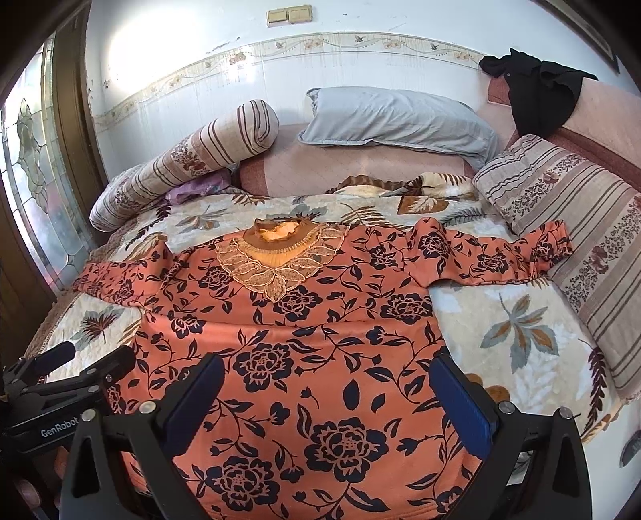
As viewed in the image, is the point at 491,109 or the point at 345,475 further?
the point at 491,109

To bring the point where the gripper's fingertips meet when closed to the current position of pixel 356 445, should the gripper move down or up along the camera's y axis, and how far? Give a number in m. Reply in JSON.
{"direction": "down", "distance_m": 0.126}

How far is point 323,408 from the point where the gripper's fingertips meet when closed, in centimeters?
14.4

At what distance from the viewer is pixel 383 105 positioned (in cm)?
52.0

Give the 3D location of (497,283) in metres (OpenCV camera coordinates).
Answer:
(0.310, 0.004, 0.364)

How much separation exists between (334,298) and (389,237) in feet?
0.64

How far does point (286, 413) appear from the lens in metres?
0.23

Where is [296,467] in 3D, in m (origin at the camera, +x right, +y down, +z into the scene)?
(-0.028, 0.183, 0.191)

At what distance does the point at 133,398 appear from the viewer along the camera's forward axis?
23.1 cm

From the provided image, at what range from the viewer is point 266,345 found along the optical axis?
12.01 inches

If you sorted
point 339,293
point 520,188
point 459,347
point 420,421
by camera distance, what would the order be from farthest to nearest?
point 520,188
point 339,293
point 459,347
point 420,421

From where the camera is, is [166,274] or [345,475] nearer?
[345,475]

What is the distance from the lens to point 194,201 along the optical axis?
0.66m

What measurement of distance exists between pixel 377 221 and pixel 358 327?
32.3cm

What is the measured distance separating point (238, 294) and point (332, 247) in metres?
0.19

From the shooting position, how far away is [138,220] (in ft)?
2.15

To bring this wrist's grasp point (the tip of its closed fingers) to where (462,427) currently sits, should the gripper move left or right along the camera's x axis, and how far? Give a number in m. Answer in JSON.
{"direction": "right", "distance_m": 0.051}

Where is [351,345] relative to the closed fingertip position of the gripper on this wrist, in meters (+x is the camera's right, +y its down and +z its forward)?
(0.031, 0.041, 0.163)

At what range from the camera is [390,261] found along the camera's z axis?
0.43m

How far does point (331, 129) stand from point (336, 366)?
1.862ft

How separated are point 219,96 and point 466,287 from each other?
3.538 feet

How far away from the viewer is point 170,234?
57.6 centimetres

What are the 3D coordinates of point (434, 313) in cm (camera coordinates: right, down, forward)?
(16.4, 4.7, 34.0)

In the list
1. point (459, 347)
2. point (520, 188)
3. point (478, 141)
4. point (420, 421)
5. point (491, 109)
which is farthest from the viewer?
point (491, 109)

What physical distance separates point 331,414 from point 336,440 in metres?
0.03

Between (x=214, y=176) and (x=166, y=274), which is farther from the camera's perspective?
(x=214, y=176)

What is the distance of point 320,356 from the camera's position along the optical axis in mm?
286
